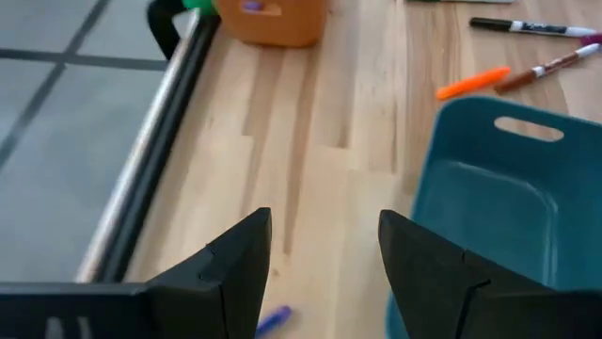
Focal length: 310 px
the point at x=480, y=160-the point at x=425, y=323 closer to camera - the point at x=425, y=323
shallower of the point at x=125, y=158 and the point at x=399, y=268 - the point at x=399, y=268
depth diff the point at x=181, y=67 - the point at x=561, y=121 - 13.5 cm
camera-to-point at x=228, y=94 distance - 35.3 cm
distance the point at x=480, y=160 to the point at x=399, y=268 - 24.4 cm
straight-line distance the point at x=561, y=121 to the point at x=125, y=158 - 148.2 cm
